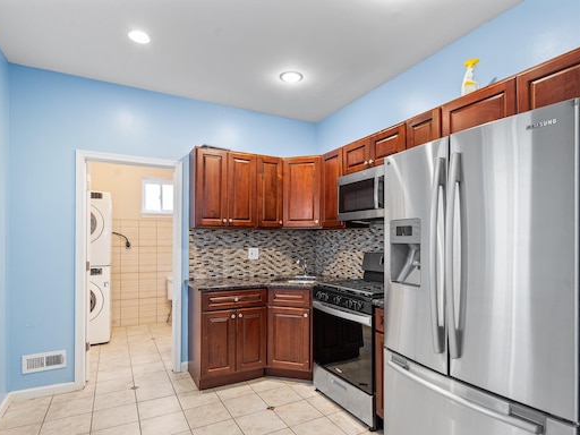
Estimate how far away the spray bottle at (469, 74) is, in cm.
226.6
